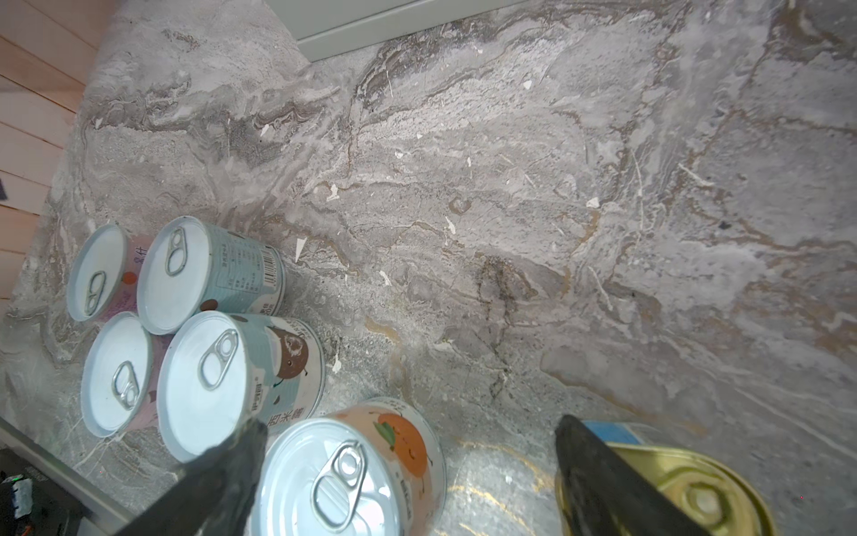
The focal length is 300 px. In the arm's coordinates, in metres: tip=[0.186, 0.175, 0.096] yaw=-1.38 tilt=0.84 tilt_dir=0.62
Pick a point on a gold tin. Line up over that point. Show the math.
Gold tin: pixel (697, 483)
Spot straight below the gripper: (467, 397)
Offset right in the image: about 0.081 m
Offset up in the image: about -0.014 m
Image right, in the arm's axes = (cos(yaw), sin(yaw)) = (cos(-1.38), sin(-1.38)) = (0.190, -0.982)
Image up, in the arm's axes = (-sin(yaw), cos(yaw)) = (0.982, 0.190)
Move = offset right * image right + offset up * image up = 0.081 * (0.190, -0.982) + (-0.014) * (0.982, 0.190) = (0.002, -0.082) m
New position = tip + move = (0.186, 0.175) + (0.002, -0.082) = (0.188, 0.093) m
Distance to move = sqrt(0.002^2 + (-0.082)^2) = 0.082 m
Lined up to begin with (within 0.02 m)? 0.082 >= 0.02, so no
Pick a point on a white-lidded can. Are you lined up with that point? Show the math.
White-lidded can: pixel (126, 352)
Spot straight below the gripper: (467, 397)
Offset right in the image: about -0.218 m
Offset up in the image: about 0.025 m
Image right, in the arm's axes = (cos(yaw), sin(yaw)) = (cos(-1.38), sin(-1.38)) = (0.190, -0.982)
Image up, in the arm's axes = (-sin(yaw), cos(yaw)) = (0.982, 0.190)
Move = offset right * image right + offset up * image up = -0.218 * (0.190, -0.982) + 0.025 * (0.982, 0.190) = (-0.017, 0.219) m
New position = tip + move = (0.186, 0.175) + (-0.017, 0.219) = (0.169, 0.394) m
Distance to move = sqrt((-0.017)^2 + 0.219^2) = 0.220 m
Lined up (within 0.02 m)? 0.220 >= 0.02, so no
